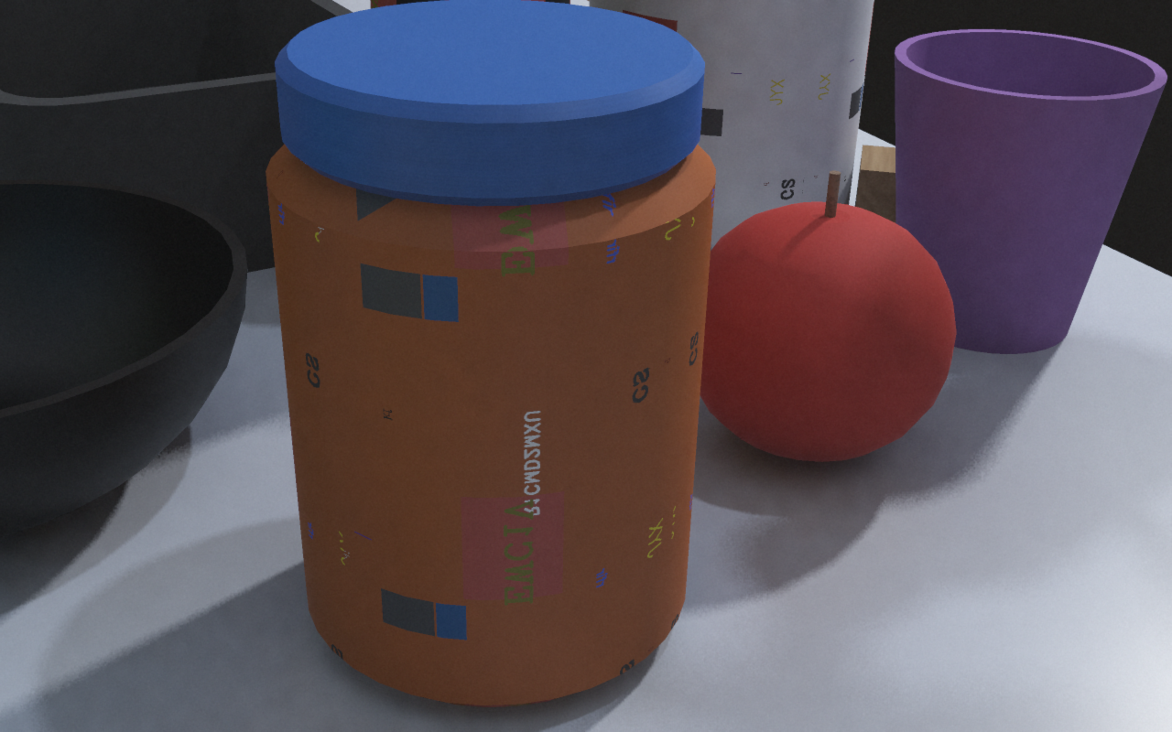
**Question:** How far does the camera sit from the jar at (493, 338)? Use a full sentence.
**Answer:** Along the camera's viewing axis, the jar at (493, 338) is 195 mm out.

**Question:** Determine whether the spot at (1105, 266) is positioned farther from the camera than the cup at (1015, 170). Return a boolean.
**Answer:** True

**Question:** Report the depth value at the spot at (809, 433). Use a full sentence.
**Answer:** From where the picture was taken, the spot at (809, 433) is about 288 mm away.

**Question:** Is the spot at (113, 731) at less than 400 mm from the camera? Return a boolean.
**Answer:** True

**Question:** distance camera the spot at (511, 378)
Use a full sentence.
**Answer:** The depth at the spot at (511, 378) is 198 mm.

